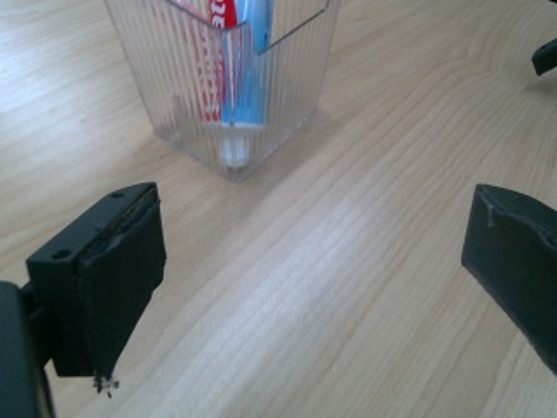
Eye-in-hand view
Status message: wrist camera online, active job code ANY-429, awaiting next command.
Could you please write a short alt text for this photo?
A robot gripper's black fingers are spread over a wood-grain table near a clear ribbed container with toothpaste-like tubes in it.
Estimate the distance between the camera and the point at <328, 124>. Answer in inches. Digits only.
11.2
I'd like to know the distance between the point at <402, 371> and the point at <274, 75>. Answer in inches. Digits only.
6.7
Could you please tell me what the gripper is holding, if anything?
The gripper isn't holding anything.
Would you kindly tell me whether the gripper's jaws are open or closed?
They are open.
The point at <67, 32> and the cup located at <221, 82>: distance (inches)? Digits only.
9.4
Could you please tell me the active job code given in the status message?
ANY-429
